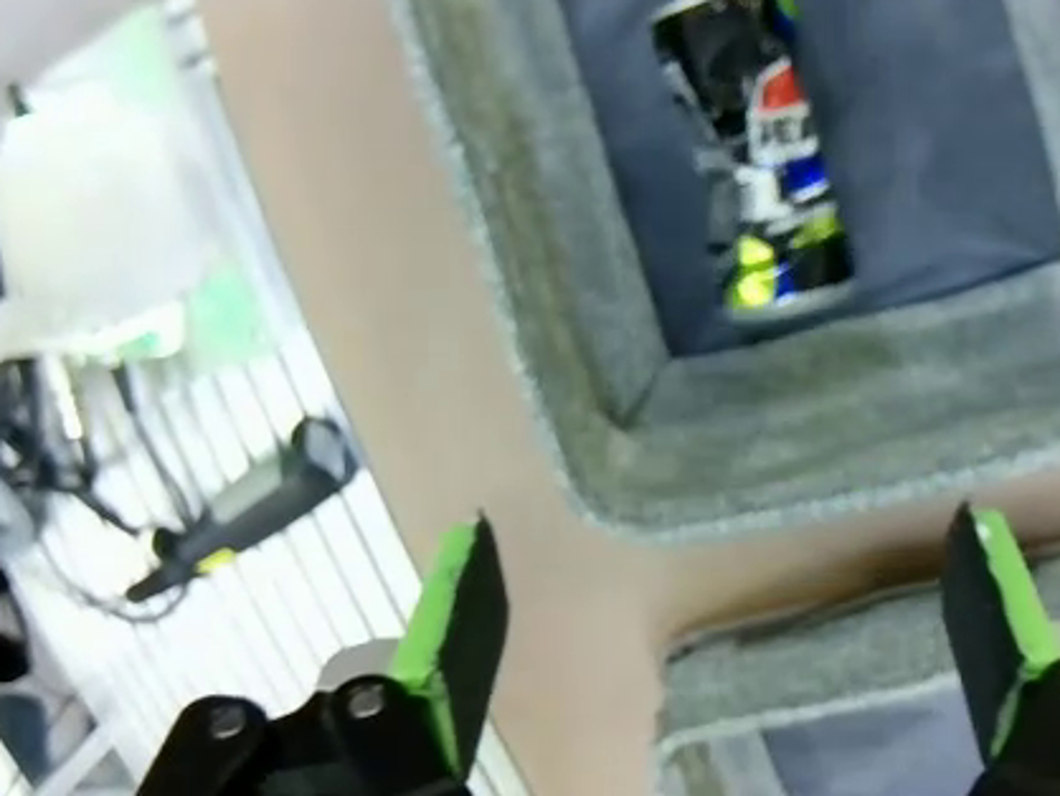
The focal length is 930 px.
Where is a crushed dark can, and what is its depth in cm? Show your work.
Location: (729, 36)
Endpoints: (698, 164), (818, 134)
Span in the image = √((818 − 698)² + (164 − 134)²) = 124 px
Actual span ≈ 4.2 cm
Depth = focal length × actual span / span in the image = 930 × 4.2 / 124 = 31.5 cm
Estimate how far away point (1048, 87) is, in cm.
31.4
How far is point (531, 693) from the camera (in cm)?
43.4
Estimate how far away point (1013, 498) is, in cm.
36.5
